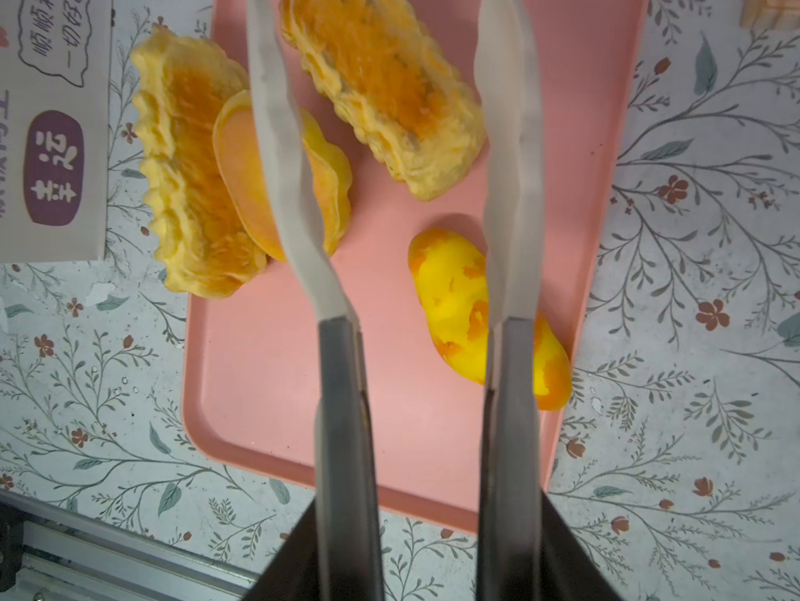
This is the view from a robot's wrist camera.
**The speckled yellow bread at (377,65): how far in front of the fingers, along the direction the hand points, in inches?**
The speckled yellow bread at (377,65) is 6.2 in ahead.

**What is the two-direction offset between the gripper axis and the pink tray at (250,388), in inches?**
Aligning the claw with the pink tray at (250,388) in the tool frame takes 5.3 in left and 3.9 in down.

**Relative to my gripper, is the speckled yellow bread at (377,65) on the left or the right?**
From what I can see, left.

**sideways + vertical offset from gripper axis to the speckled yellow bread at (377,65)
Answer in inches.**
To line the gripper up with the speckled yellow bread at (377,65) in its own frame, it should move 1.0 in left and 3.9 in up.

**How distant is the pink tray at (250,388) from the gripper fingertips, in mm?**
About 220 mm.

